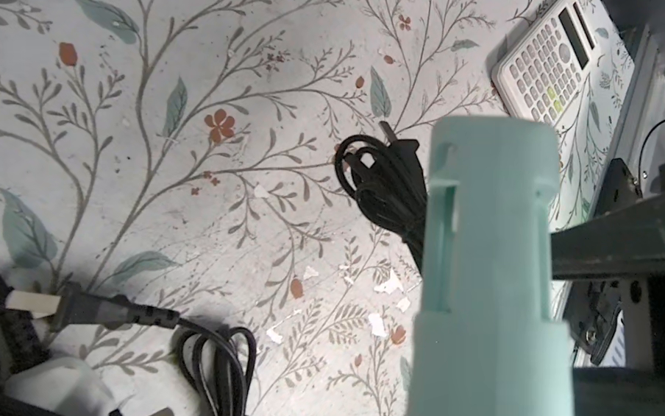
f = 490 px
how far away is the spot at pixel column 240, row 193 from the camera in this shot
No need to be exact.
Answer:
29 cm.
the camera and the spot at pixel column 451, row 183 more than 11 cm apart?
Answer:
No.
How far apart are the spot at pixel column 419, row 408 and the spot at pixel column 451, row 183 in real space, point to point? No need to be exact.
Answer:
3 cm.
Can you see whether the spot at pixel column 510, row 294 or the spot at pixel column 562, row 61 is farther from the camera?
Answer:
The spot at pixel column 562, row 61.
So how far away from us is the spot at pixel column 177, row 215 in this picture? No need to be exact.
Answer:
27 cm.
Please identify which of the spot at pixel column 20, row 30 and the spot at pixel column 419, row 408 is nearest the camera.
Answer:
The spot at pixel column 419, row 408.
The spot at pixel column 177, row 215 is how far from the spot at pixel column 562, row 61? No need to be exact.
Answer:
35 cm.
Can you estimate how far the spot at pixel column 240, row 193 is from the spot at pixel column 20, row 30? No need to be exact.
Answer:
11 cm.
